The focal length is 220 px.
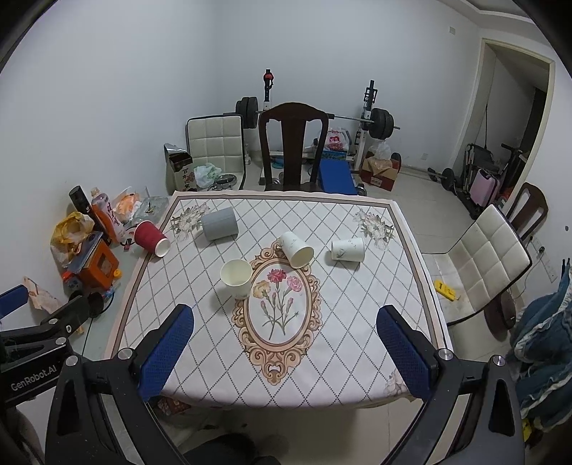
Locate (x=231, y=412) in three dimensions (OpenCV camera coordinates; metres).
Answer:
(-0.260, 0.854, 0.772)

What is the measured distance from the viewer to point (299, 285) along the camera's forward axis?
0.568 metres

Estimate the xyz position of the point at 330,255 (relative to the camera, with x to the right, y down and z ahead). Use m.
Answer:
(0.130, 0.067, 0.642)

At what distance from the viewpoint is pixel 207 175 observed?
1355 mm

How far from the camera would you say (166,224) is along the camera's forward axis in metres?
0.715

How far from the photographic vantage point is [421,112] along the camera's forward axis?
2008 millimetres

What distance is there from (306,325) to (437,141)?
3006mm

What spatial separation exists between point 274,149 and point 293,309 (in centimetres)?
231.0

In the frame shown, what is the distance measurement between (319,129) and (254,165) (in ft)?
2.757

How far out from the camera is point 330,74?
181.5 cm

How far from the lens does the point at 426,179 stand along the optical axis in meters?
2.548

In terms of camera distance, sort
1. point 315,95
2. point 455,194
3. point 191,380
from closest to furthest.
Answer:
point 191,380 < point 315,95 < point 455,194

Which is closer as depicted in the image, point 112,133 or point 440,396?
point 440,396

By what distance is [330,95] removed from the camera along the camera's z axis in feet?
6.517

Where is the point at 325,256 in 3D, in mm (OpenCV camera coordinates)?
(115, 69, 641)

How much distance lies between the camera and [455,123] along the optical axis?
78.91 inches

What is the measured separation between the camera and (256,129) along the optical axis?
2.191 metres

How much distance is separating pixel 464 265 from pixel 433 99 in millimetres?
2159

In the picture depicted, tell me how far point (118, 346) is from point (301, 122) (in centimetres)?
138.5

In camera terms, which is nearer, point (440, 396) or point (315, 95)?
point (440, 396)

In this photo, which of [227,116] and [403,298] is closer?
[403,298]

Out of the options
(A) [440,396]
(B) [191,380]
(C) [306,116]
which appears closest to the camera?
(A) [440,396]

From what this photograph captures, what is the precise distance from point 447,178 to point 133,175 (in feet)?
10.988
